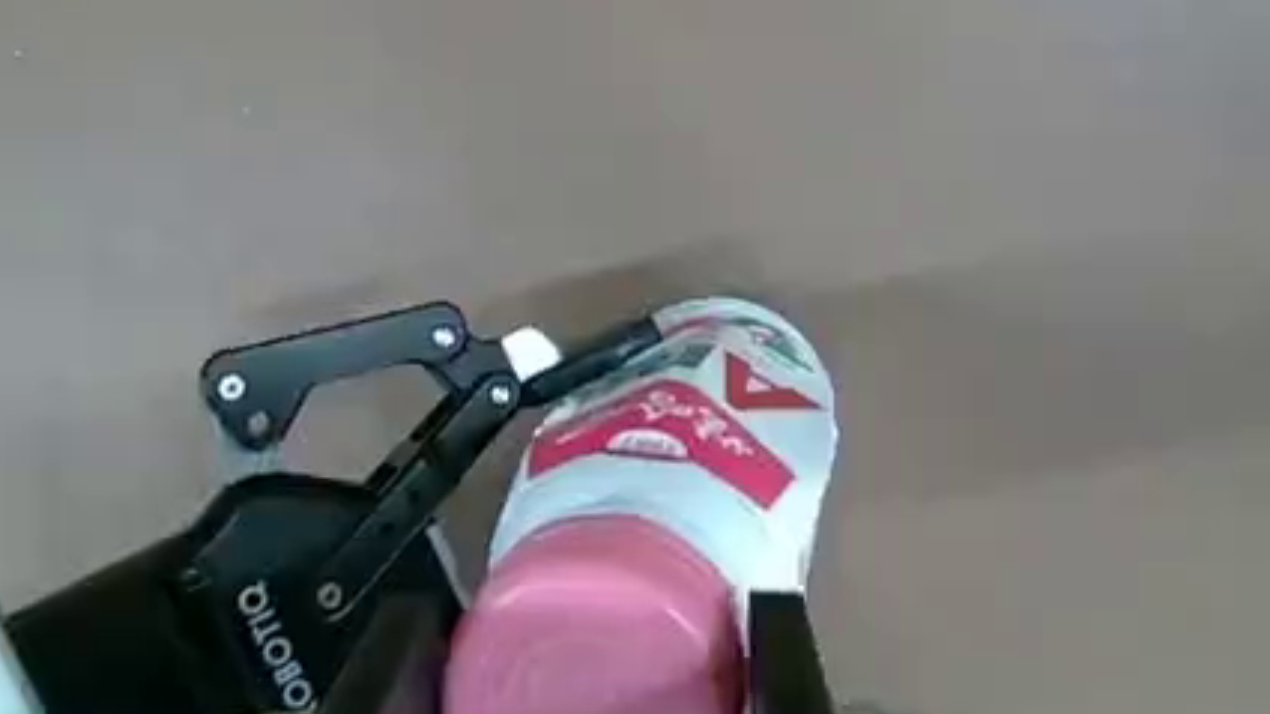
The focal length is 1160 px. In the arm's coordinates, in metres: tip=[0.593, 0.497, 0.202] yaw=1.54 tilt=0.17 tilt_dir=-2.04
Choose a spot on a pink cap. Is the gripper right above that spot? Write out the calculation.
Pink cap: pixel (596, 685)
Spot straight below the gripper: (600, 637)
Error right in the picture: about 0.002 m
Error up in the picture: about -0.001 m
Picture right, in the arm's axes = (cos(yaw), sin(yaw)) = (cos(1.54), sin(1.54)) = (0.031, 1.000)
Picture up, in the arm's axes = (-sin(yaw), cos(yaw)) = (-1.000, 0.031)
Move = error right * picture right + error up * picture up = 0.002 * (0.031, 1.000) + (-0.001) * (-1.000, 0.031) = (0.001, 0.002) m
New position = tip + move = (0.593, 0.497) + (0.001, 0.002) = (0.594, 0.499) m
Distance to move = sqrt(0.001^2 + 0.002^2) = 0.002 m
Lined up (within 0.02 m)? 0.002 < 0.02, so yes
